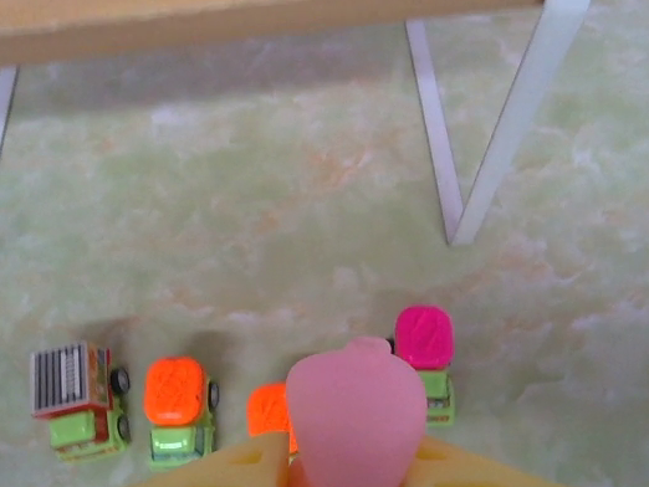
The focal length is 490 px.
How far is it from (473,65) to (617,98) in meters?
0.091

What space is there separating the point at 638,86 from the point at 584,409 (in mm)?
208

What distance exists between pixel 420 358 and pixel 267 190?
137mm

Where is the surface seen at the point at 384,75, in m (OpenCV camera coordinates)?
(0.039, -0.110, 0.320)

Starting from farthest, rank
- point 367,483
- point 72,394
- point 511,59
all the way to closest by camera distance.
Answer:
point 511,59 → point 72,394 → point 367,483

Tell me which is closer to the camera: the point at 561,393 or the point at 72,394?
the point at 72,394

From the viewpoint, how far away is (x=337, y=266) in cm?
26.5

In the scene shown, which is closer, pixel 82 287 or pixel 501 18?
pixel 82 287

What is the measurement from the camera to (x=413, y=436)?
0.237ft

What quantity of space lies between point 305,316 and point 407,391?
181 mm

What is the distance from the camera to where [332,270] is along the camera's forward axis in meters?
0.264

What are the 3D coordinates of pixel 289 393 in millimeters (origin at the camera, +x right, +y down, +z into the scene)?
(-6, 25, 78)

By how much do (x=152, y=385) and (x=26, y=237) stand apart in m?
0.142

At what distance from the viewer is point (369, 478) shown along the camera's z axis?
0.229 ft

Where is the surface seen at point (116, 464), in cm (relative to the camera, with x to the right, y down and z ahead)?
(-10.1, 10.7, 22.8)

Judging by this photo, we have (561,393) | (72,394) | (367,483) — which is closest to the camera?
(367,483)

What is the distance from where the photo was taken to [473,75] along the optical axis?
12.45 inches

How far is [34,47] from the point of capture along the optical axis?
0.130 m

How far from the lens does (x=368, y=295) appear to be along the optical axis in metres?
0.257

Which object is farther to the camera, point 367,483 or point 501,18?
point 501,18

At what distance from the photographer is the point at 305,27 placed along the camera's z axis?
13.4cm

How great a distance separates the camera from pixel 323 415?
2.91 inches

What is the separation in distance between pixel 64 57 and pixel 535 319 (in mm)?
230
